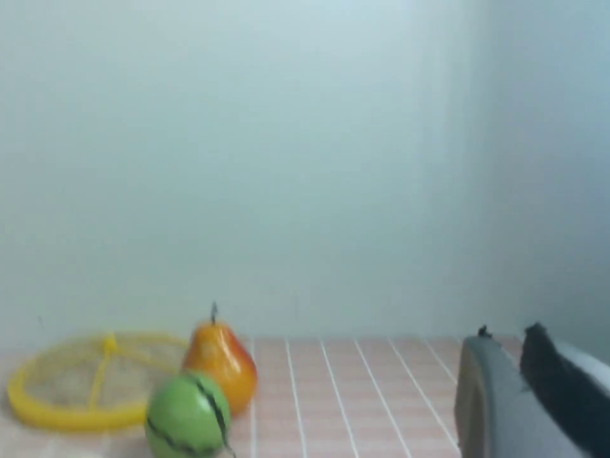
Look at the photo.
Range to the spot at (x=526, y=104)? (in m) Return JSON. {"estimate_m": 0.737}
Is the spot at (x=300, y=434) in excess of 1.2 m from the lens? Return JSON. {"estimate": false}
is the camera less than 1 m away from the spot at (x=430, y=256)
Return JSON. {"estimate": true}
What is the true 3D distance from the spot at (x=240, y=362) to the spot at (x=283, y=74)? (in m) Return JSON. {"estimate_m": 0.345}
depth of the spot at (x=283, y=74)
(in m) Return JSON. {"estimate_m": 0.701}
